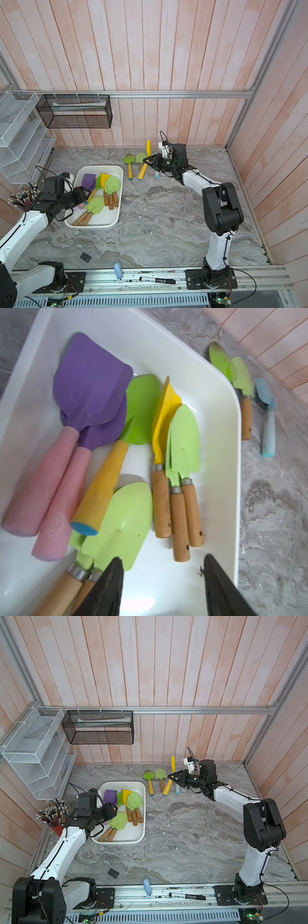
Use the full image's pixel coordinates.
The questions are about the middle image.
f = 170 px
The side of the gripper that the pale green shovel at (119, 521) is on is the left.
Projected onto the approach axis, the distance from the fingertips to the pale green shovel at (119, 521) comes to 0.08 m.
